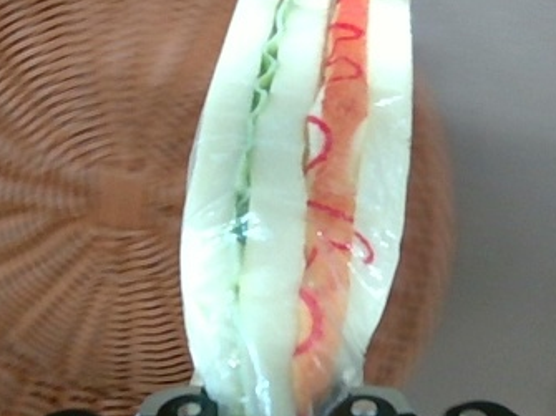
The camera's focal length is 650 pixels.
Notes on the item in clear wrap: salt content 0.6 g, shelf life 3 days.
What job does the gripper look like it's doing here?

It seems to be picking up a wrapped sandwich from a woven basket or placing it there.

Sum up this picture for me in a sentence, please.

A plastic-wrapped sandwich or bun with green and orange-red fillings is seen close up over a brown woven basket, with gripper parts at the bottom edge.

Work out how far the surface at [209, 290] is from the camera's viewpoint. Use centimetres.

13.2

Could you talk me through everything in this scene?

A sandwich-like item in clear plastic wrap, with pale bread, a wavy green layer and an orange-red filling topped with red squiggles, is in the middle of the view. Behind it is a reddish-brown woven basket on a plain grey surface. Parts of a dark gripper show along the bottom edge.

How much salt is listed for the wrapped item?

0.6 g

